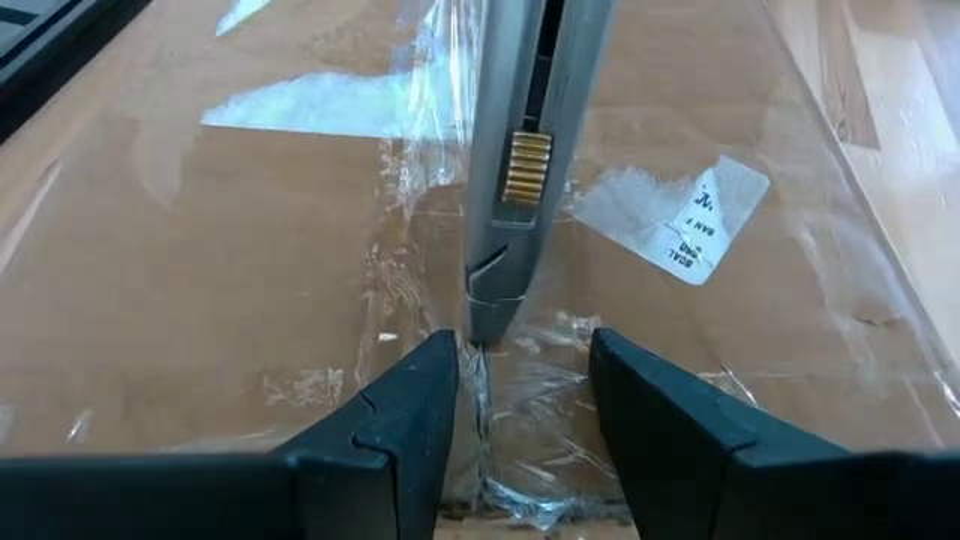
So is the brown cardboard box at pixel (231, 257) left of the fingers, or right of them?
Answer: Left
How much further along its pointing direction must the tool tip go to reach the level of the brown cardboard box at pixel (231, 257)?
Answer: 3.9 centimetres
